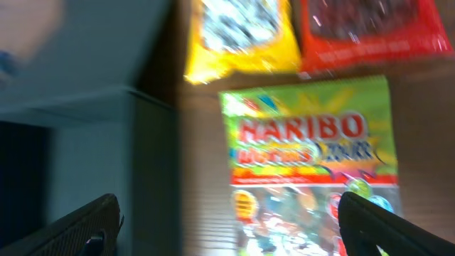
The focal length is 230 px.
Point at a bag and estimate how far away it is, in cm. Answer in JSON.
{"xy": [311, 148], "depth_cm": 19.7}
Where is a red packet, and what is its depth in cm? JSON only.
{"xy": [360, 31], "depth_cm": 18.5}
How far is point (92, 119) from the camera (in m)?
0.27
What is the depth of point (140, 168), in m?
0.19
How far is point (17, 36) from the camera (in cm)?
36.6
